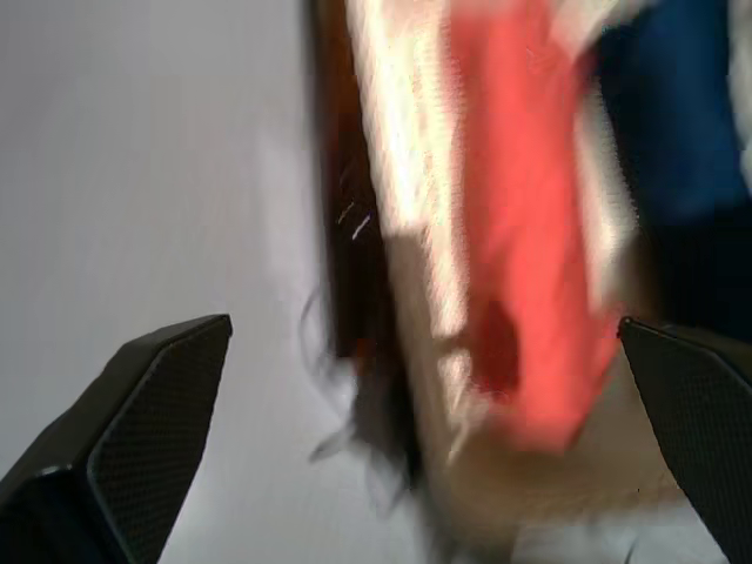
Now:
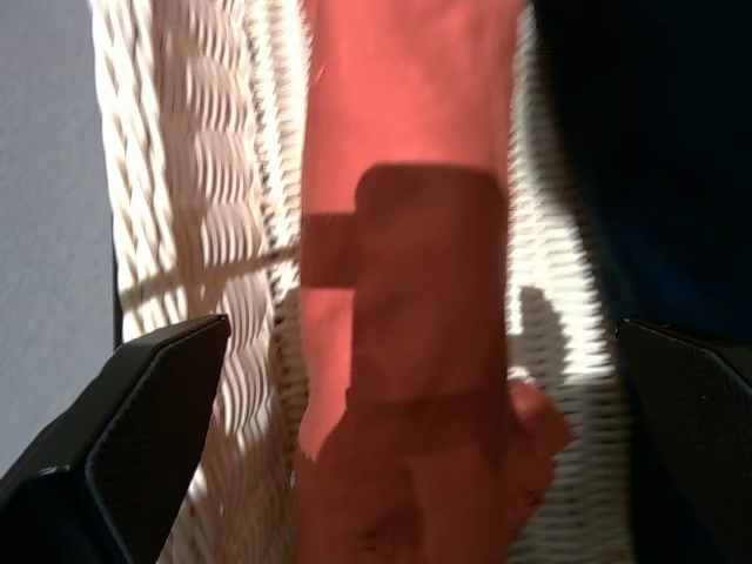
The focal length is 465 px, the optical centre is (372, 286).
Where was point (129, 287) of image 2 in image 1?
[416, 217]
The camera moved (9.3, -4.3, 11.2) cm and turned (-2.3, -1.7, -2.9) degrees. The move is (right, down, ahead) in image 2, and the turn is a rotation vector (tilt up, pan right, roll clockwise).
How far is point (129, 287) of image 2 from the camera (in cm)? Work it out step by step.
Same point in image 1: (416, 217)
Lens distortion: small
Corrected for the turn = (416, 217) rotated by (2.3, 1.7, 2.9) degrees = (434, 200)
Shift in x = 434 - 129 = 305 px
Pixels from centre = 434 - 372 = 62 px
Depth = (focal length * move right - pixels from centre * move ahead) / shift = (465 * 9.3 - 62 * 11.2) / 305 = (4324.5 - 694.4) / 305 = 3630.1 / 305 = 11.9 cm
